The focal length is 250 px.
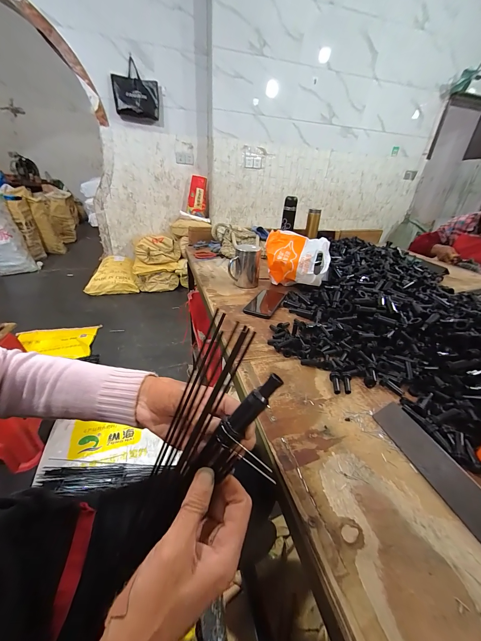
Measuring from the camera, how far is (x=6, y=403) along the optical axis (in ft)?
1.025

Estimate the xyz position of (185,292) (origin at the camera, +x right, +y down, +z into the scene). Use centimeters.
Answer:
(-53.1, -26.9, 239.6)

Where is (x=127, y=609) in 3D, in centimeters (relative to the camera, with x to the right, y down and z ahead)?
(-7.3, 18.7, 16.1)

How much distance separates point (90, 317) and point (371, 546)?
219.7cm

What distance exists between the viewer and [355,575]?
22.0 cm

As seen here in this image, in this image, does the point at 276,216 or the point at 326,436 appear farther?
the point at 276,216

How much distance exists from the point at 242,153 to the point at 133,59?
991mm

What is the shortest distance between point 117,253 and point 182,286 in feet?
2.412

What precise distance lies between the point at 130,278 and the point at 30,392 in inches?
82.36

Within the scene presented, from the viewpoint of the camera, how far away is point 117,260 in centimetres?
240.4

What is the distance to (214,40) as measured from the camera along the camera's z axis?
5.998 ft

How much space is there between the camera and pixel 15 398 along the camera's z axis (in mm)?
312

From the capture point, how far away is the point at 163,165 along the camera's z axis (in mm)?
2231

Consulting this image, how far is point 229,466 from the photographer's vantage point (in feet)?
0.728

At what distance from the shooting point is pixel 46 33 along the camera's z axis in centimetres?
167.9

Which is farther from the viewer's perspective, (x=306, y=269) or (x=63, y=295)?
(x=63, y=295)

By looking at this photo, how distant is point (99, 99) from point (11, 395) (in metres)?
2.485

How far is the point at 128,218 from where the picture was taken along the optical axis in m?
2.393

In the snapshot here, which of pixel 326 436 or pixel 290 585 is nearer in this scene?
pixel 326 436

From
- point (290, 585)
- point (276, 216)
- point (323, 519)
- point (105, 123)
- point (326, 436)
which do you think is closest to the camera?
point (323, 519)

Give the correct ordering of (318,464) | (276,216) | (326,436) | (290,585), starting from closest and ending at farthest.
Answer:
(318,464) → (326,436) → (290,585) → (276,216)

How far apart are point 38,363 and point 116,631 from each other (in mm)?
291

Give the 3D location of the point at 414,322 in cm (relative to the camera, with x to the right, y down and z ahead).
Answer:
(36.9, 0.3, 52.8)
